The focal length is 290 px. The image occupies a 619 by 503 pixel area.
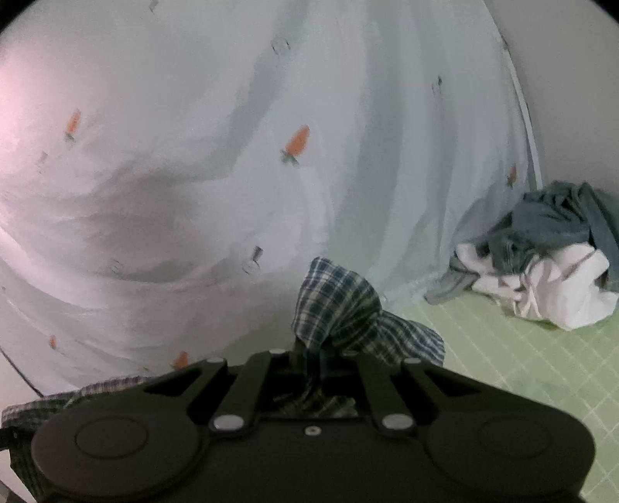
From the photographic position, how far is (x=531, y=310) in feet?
1.17

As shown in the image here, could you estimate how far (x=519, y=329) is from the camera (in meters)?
0.39

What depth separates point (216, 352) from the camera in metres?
0.56

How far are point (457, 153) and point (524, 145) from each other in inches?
8.90

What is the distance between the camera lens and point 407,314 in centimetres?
55.2

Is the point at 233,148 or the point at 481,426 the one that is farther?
the point at 233,148

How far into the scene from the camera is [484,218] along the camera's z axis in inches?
21.17

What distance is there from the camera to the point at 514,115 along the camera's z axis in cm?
49.6

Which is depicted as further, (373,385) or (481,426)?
(373,385)

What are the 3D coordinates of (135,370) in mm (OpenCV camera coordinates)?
(-436, 242, 567)

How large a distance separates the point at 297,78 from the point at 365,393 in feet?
1.65

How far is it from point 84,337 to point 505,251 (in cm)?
89.1

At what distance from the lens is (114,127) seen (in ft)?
1.26

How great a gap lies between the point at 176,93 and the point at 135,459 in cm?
52.1

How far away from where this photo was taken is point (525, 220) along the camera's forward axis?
0.39 metres

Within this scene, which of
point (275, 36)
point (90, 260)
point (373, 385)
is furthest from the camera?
point (90, 260)

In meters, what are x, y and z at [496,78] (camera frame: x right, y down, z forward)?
(0.420, -0.446, 0.460)
